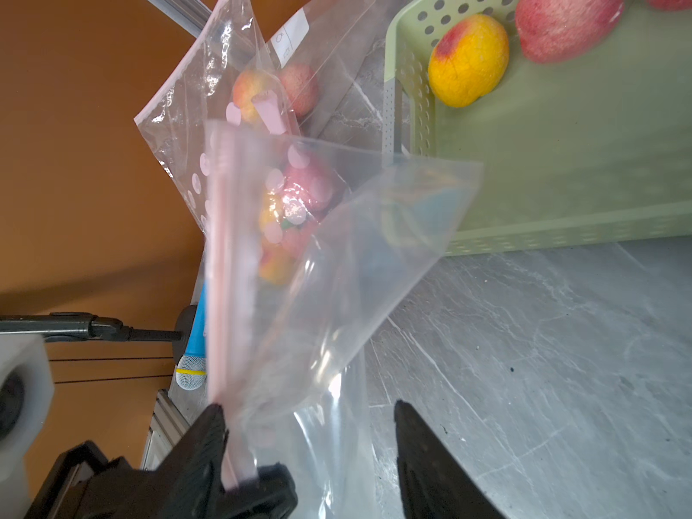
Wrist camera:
What side-to-side motion aligns the claw with the pale green perforated basket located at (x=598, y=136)? Roughly is fine. Use a full sentence. -> The side-to-side move that centers the gripper on the pale green perforated basket is 21 centimetres right.
how far forward along the approach axis is the pale green perforated basket relative to the finger tips
Roughly is fine. Use a full sentence. -> Looking down the gripper's axis, the fingertips are behind the pale green perforated basket by 17 centimetres.
